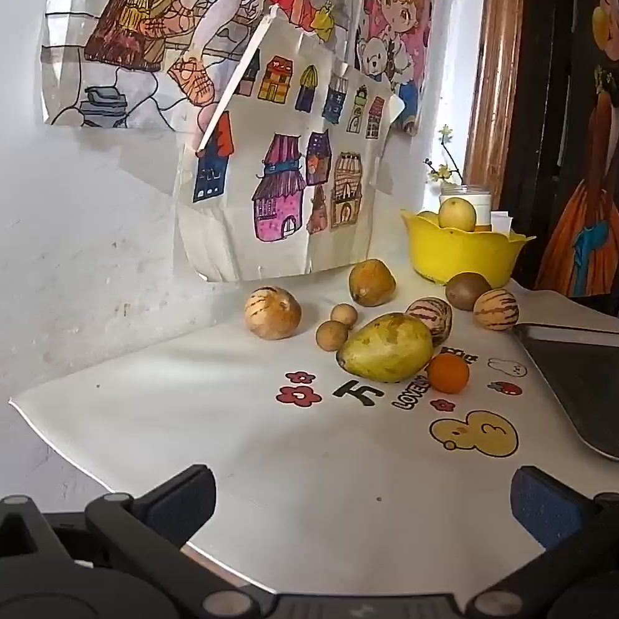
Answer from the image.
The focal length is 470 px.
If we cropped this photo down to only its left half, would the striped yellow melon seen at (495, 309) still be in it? no
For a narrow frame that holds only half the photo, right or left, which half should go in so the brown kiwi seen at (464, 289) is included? right
